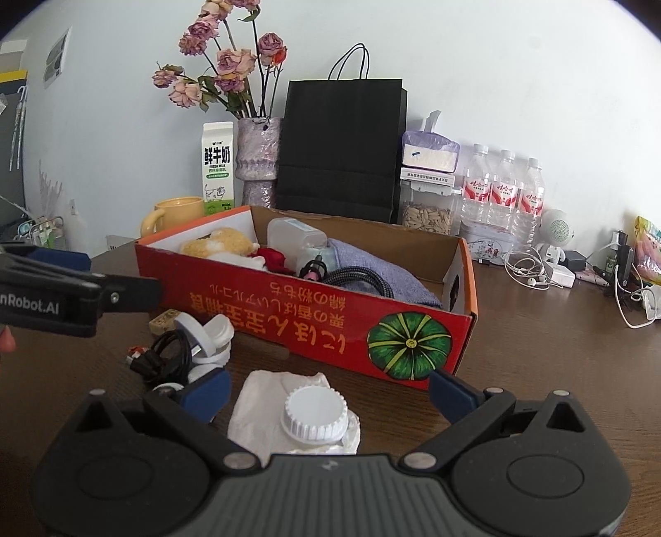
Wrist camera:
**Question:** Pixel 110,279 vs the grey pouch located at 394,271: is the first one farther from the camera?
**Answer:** nope

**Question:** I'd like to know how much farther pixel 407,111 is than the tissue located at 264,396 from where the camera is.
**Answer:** 38cm

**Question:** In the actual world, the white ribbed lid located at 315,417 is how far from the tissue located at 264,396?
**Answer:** 5cm

